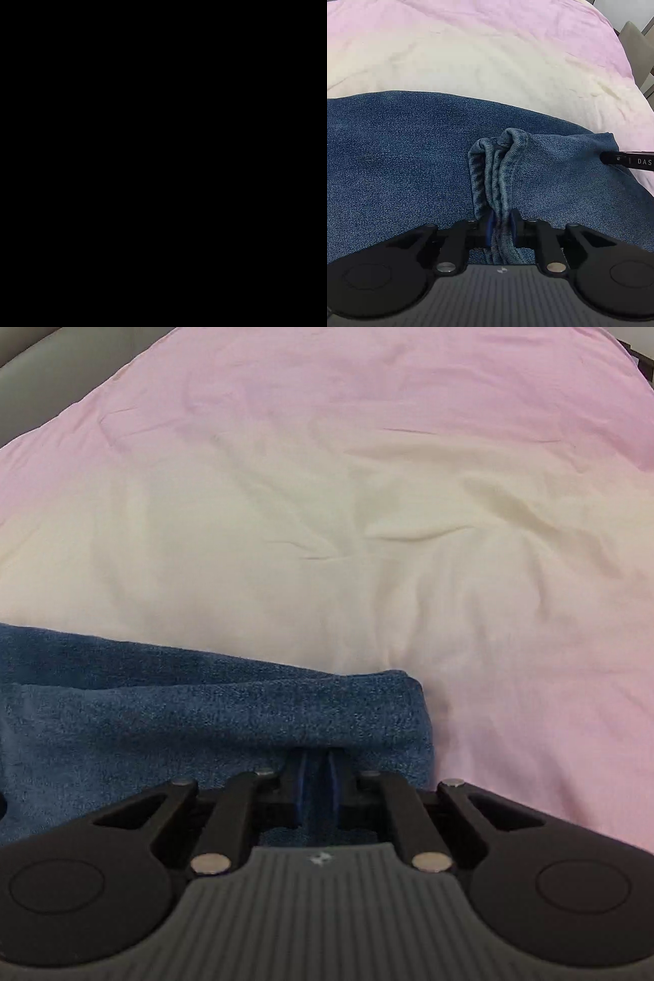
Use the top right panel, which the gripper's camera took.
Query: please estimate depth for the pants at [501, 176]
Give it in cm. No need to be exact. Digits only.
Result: 14
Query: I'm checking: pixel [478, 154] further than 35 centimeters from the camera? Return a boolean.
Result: False
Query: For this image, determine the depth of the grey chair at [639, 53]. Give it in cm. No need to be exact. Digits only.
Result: 62
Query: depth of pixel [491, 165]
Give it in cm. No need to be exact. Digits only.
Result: 15
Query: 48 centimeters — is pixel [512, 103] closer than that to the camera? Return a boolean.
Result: True
